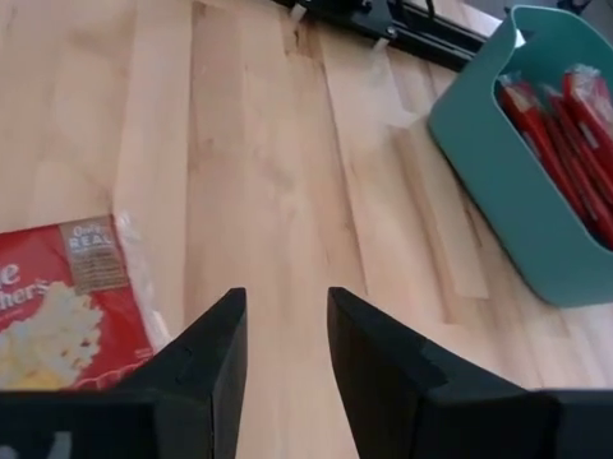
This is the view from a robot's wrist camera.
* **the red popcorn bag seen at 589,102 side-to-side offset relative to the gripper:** Right by 29.6 cm.
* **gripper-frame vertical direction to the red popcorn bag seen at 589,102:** Up.
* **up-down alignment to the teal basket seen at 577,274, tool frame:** Down by 9.7 cm.
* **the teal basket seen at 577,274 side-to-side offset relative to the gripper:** Right by 26.1 cm.
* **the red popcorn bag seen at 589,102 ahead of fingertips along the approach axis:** 29.4 cm.
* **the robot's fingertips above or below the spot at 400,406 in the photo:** Above.
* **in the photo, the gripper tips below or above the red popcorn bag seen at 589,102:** Below.
